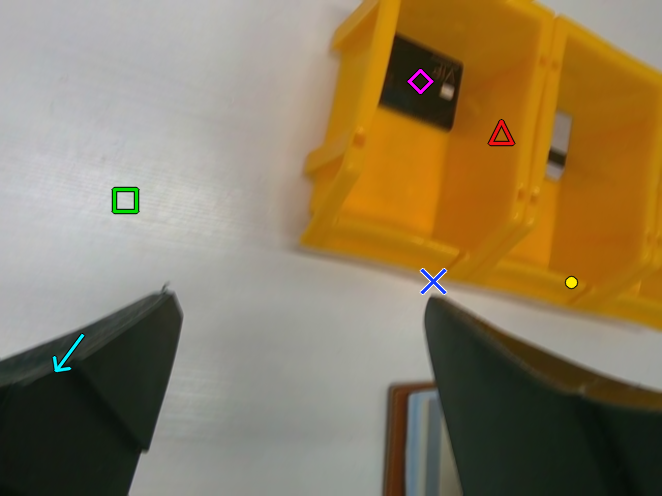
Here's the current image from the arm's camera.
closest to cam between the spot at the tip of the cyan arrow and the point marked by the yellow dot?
the spot at the tip of the cyan arrow
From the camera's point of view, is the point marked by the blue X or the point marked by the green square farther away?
the point marked by the blue X
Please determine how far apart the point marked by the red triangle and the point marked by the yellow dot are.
0.130m
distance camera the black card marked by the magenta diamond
0.331m
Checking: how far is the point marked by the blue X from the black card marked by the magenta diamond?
0.149m
